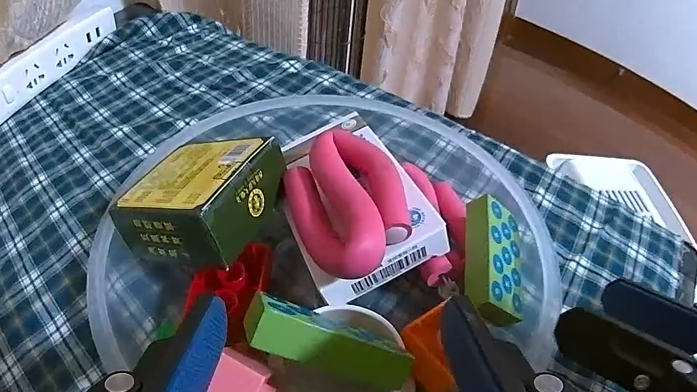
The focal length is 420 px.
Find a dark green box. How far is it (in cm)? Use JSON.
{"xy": [207, 198], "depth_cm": 16.1}
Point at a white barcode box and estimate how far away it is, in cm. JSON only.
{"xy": [429, 240], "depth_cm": 17.7}
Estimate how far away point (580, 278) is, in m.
0.209
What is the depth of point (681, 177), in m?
1.491
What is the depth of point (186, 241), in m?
0.167
